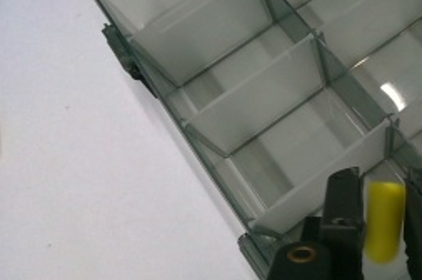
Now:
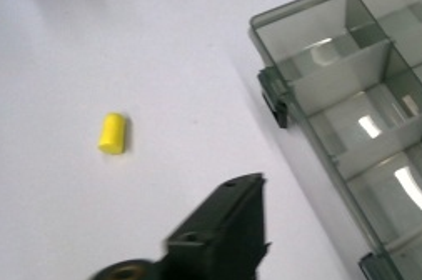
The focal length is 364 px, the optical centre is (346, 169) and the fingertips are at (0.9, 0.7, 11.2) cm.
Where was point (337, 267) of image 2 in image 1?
[235, 251]
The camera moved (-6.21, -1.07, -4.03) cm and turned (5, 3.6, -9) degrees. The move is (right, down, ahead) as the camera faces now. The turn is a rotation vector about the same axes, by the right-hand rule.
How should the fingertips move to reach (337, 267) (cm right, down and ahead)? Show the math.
In image 1: (235, 251)
Lens distortion: small
With the camera's turn undone = (235, 251) rotated by (-5, -3.6, 9) degrees = (192, 266)
Shift in x = 192 - 337 = -145 px
Pixels from centre = 192 - 346 = -154 px
Depth = (focal length * move right - pixels from centre * move ahead) / shift = (364 * (-6.21) - (-154) * (-4.03)) / (-145) = (-2260.44 - 620.62) / (-145) = -2881.06 / (-145) = 19.9 cm
Right of the camera = (x - centre x) * depth / focal length = (337 - 346) * 19.9 / 364 = -0.5 cm
Down from the camera = (y - centre y) * depth / focal length = (267 - 169) * 19.9 / 364 = 5.4 cm
Offset = (right, down, depth) - fingertips = (-0.5, 5.4, 19.9) - (0.9, 0.7, 11.2) = (-1.4, 4.7, 8.7) cm
If I closed now, would that point be between the fingertips? no
